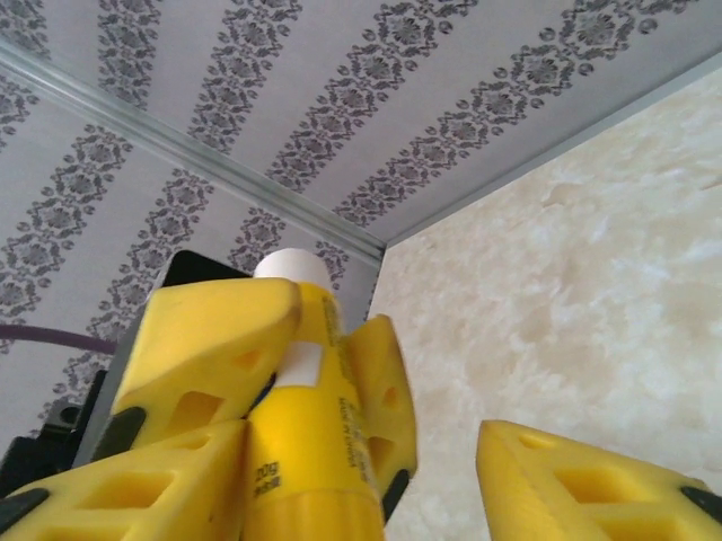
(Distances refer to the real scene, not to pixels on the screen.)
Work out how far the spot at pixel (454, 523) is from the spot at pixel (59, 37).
29.8 in
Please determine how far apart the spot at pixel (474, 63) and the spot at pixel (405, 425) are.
18.0 in
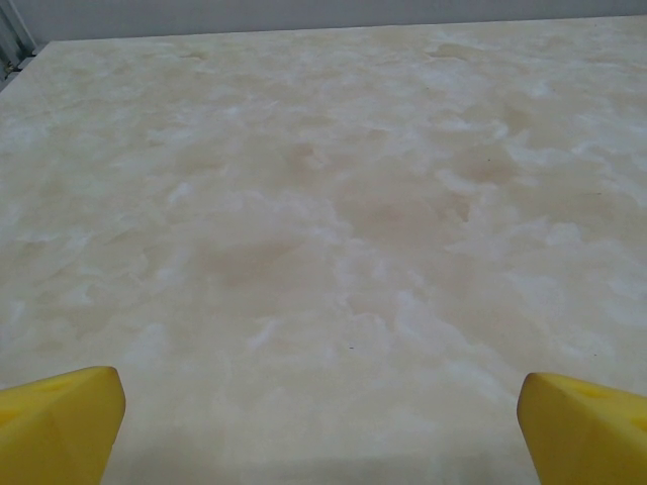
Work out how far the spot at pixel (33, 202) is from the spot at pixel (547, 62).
14.7 in
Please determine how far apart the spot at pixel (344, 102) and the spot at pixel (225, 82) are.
3.8 in
